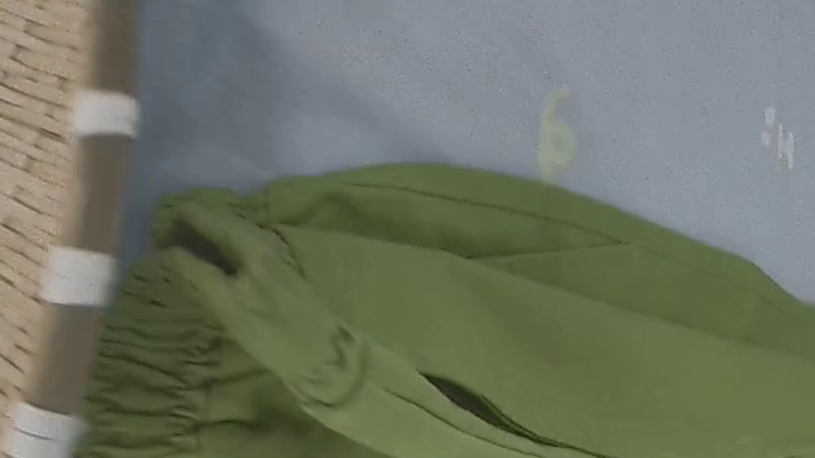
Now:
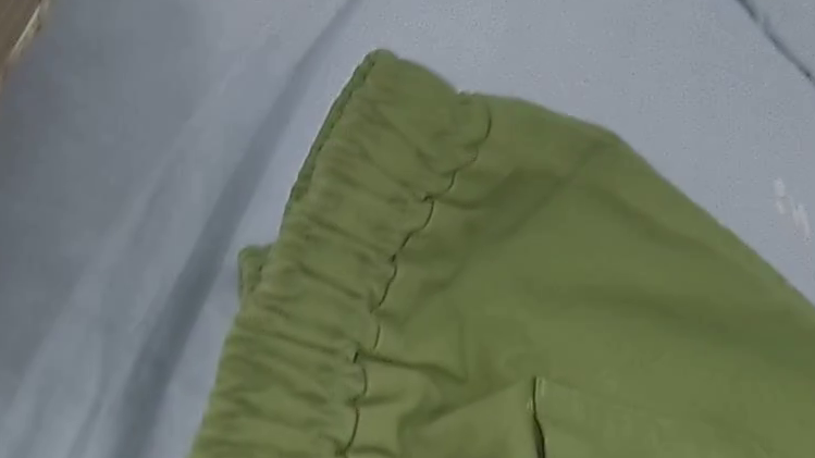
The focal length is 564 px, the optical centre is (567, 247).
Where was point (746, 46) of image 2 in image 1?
out of view
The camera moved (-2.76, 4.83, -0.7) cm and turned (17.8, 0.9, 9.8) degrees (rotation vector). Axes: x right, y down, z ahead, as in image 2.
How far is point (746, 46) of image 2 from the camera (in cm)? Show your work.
Same point in image 1: out of view, so can't triangulate
Depth by eye ≈ 46.6 cm
